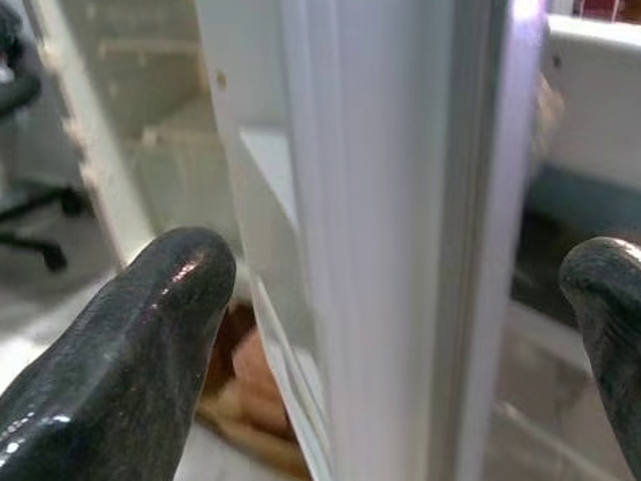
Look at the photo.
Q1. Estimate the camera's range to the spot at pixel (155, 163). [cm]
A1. approx. 102.1 centimetres

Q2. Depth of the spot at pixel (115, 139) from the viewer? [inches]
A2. approx. 39.3 inches

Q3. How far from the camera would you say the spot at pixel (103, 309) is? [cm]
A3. approx. 7.2 centimetres

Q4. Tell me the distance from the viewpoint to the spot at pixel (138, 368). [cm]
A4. approx. 6.7 centimetres

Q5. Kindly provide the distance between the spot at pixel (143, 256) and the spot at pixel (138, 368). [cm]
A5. approx. 2.5 centimetres

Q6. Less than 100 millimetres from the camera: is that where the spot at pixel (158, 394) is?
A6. yes

